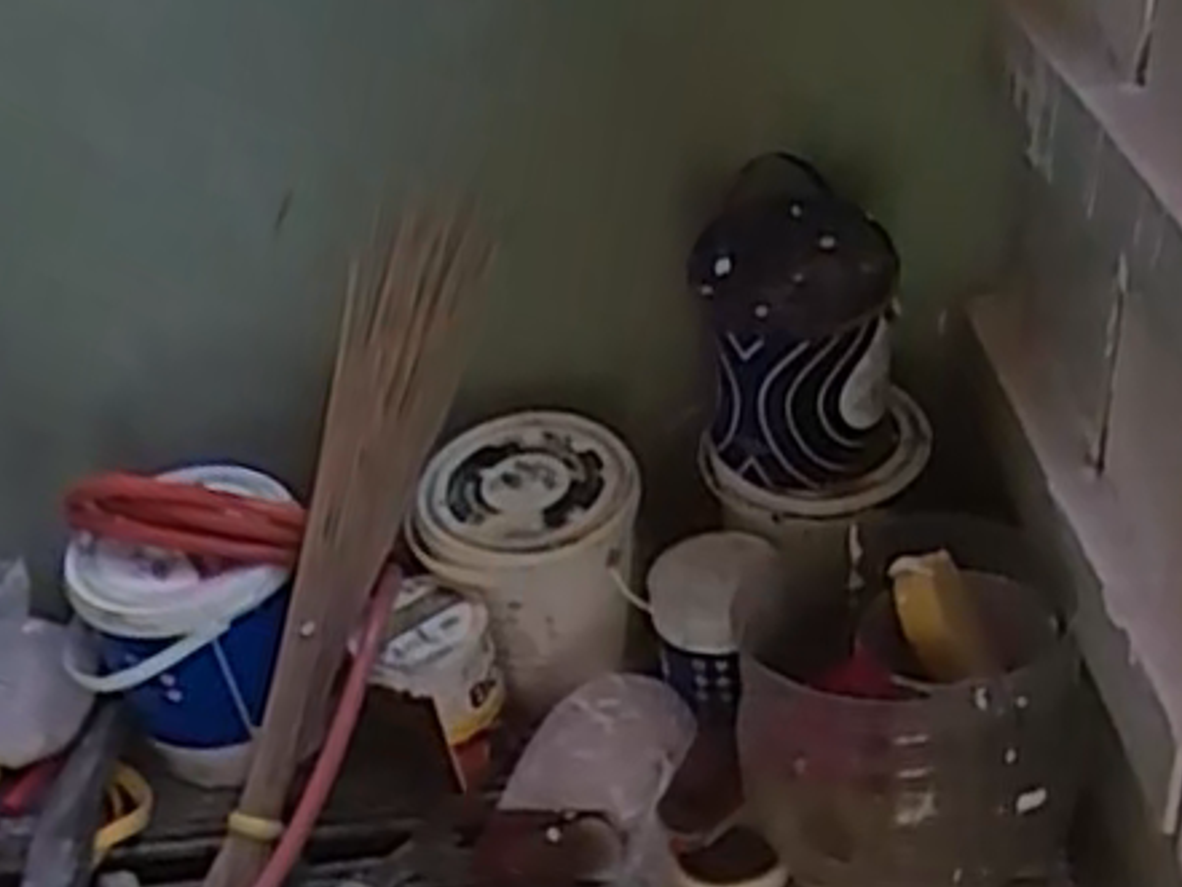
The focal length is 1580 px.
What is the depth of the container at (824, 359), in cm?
121.6
